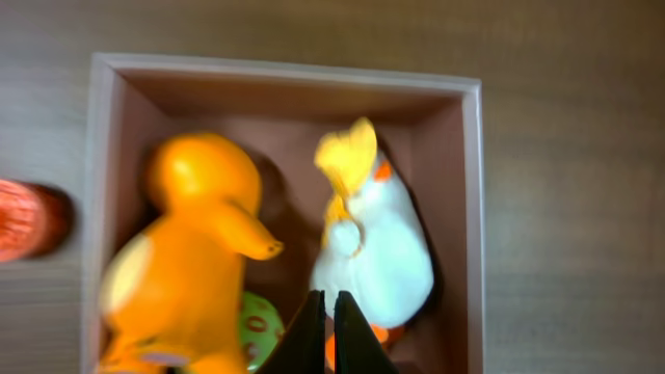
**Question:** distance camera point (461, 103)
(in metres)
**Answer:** 0.19 metres from the camera.

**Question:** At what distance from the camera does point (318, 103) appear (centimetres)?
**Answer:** It's 21 centimetres away.

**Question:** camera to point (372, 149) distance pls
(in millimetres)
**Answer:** It's 220 millimetres away.

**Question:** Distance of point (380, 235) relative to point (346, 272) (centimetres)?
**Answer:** They're about 3 centimetres apart.

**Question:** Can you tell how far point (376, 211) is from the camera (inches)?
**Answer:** About 8 inches.

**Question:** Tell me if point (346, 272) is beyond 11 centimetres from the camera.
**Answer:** Yes

